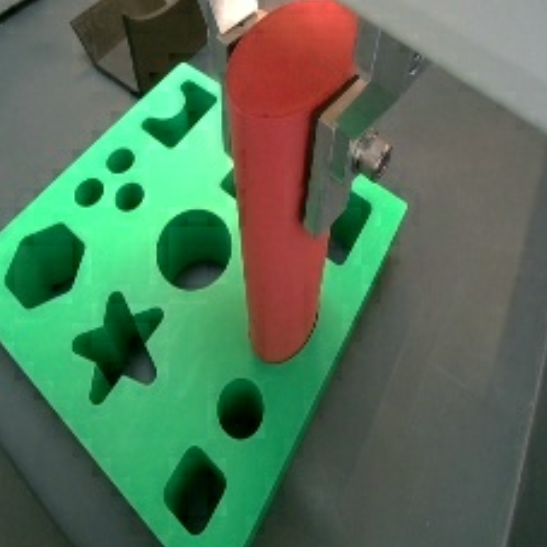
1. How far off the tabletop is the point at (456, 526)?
Its height is 0.0 in.
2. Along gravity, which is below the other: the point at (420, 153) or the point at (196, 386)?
It's the point at (420, 153).
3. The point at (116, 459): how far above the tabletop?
Its height is 1.9 in.
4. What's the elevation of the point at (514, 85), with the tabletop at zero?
Its height is 8.8 in.
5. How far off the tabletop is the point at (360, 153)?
It's 7.4 in up.
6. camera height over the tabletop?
It's 10.4 in up.
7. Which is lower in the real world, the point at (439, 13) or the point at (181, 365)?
It's the point at (181, 365).
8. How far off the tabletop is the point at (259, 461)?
It's 1.9 in up.
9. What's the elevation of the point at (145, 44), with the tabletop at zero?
Its height is 1.7 in.
